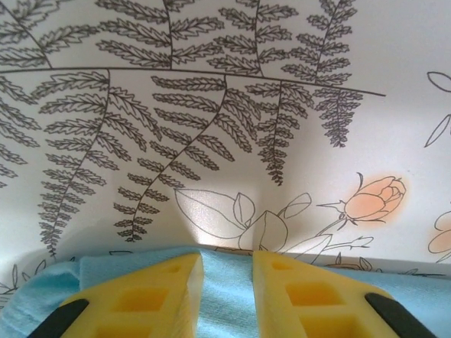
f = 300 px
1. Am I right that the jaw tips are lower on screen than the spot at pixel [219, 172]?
Yes.
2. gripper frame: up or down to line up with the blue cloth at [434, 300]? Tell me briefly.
It's down.
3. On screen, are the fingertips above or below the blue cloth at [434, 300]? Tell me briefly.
The fingertips appear above the blue cloth at [434, 300] in the image.
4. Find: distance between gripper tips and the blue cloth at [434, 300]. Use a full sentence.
Distance from the claw tips to the blue cloth at [434, 300] is estimated at 8.4 cm.
